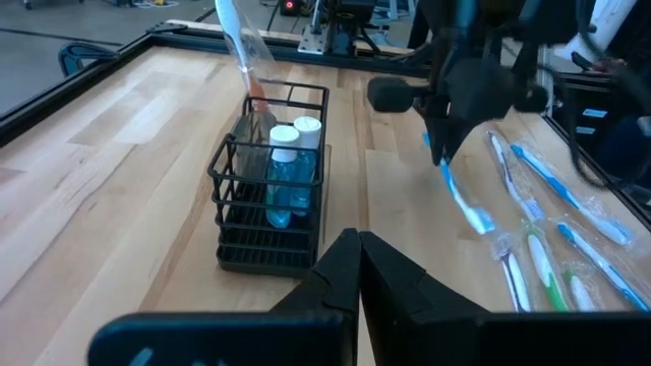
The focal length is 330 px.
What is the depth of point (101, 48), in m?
0.503
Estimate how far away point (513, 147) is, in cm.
47.9
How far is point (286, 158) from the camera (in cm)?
24.7
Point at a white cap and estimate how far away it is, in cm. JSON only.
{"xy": [306, 123], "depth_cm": 26.2}
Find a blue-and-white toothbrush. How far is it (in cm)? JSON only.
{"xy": [615, 233], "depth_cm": 35.3}
